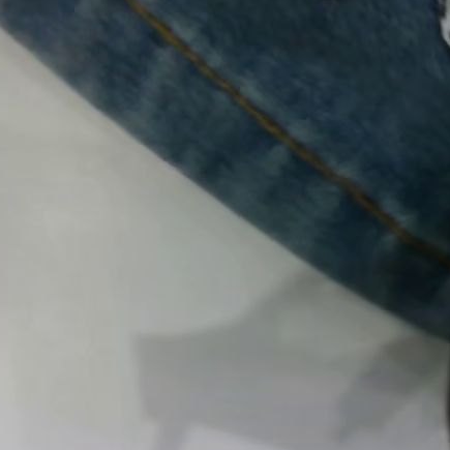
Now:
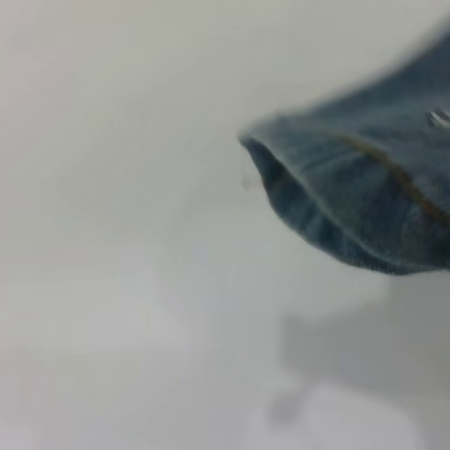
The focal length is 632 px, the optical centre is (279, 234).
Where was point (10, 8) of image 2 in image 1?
out of view
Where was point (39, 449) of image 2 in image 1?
out of view
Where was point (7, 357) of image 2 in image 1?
out of view
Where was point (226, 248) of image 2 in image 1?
out of view
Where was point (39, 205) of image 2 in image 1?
out of view
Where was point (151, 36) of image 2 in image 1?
out of view
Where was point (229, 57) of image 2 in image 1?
out of view
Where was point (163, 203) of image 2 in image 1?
out of view
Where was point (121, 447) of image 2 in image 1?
out of view
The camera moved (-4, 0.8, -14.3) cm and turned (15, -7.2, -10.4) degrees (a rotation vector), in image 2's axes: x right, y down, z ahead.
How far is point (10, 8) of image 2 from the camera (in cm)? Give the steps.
In image 1: out of view, so can't triangulate
Depth by eye ≈ 31.2 cm
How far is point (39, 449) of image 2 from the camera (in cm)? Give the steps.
In image 1: out of view, so can't triangulate
Depth by eye ≈ 32.0 cm
